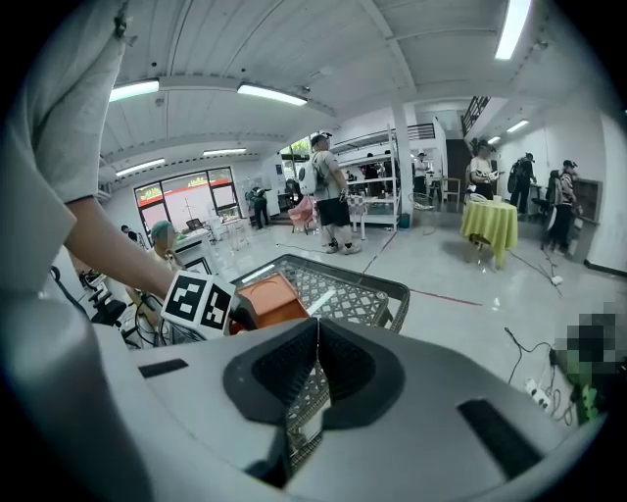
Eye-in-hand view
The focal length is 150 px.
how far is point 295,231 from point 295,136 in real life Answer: Roughly 295.5 cm.
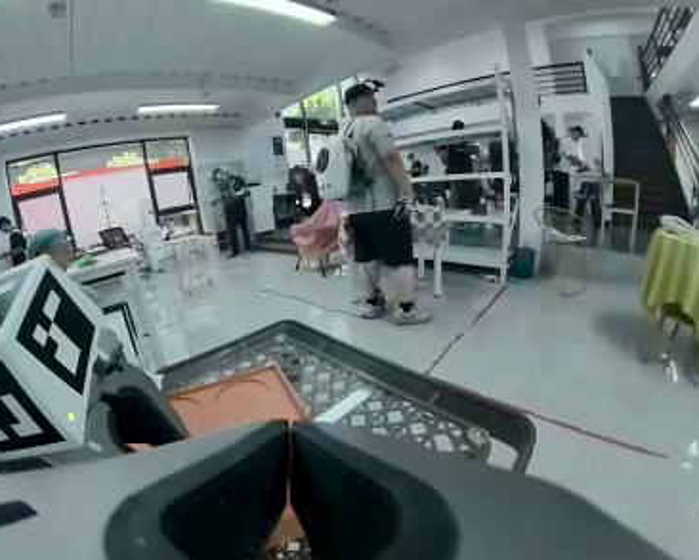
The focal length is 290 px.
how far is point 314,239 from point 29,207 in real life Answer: Roughly 505.1 cm.
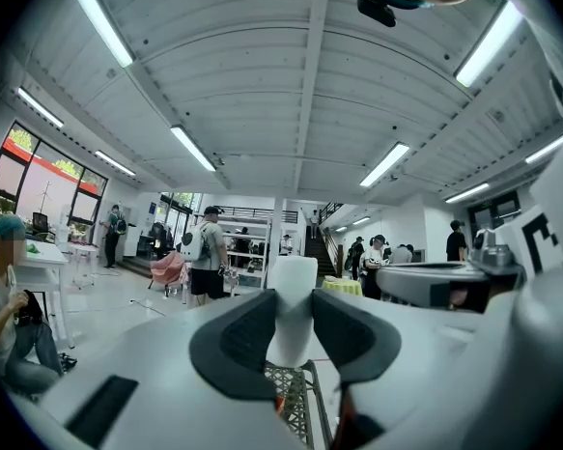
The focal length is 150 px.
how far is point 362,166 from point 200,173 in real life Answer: Roughly 382.9 cm.
